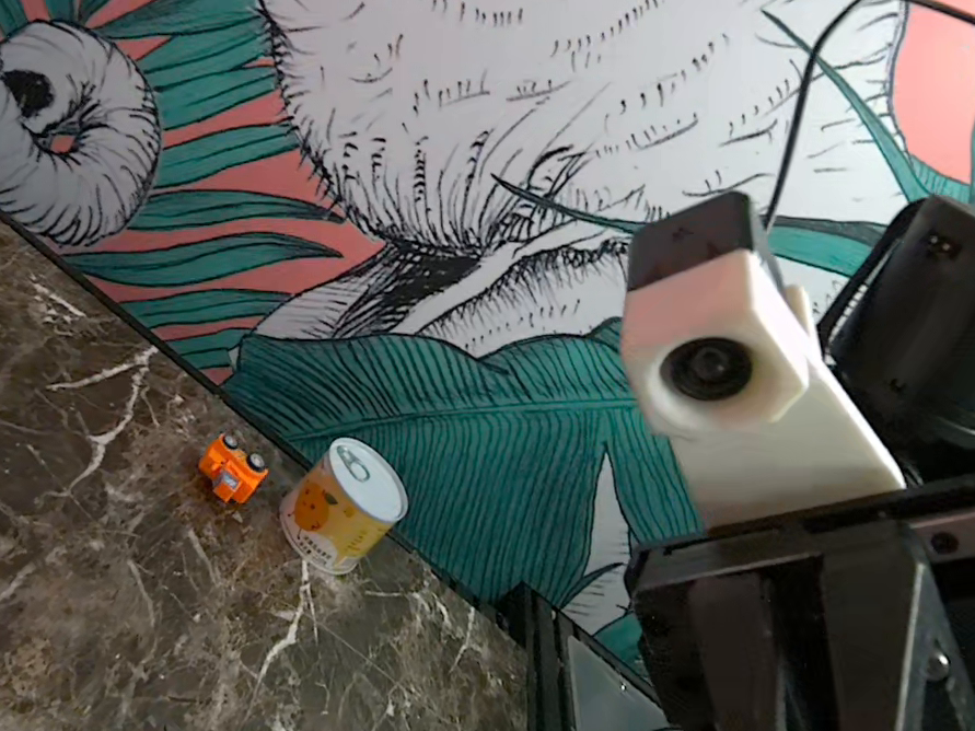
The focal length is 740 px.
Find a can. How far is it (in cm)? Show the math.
Pixel: (347, 503)
Opposite edges: (299, 552), (384, 460)
Size in the image = √((384 - 299)² + (552 - 460)²) = 125 px
Actual size ≈ 9.2 cm
Distance = focal length × actual size / size in the image = 740 × 9.2 / 125 = 54.5 cm
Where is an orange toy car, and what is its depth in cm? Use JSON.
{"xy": [238, 466], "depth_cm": 52.5}
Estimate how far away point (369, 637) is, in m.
0.541
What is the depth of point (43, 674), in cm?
35.7
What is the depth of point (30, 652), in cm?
35.9
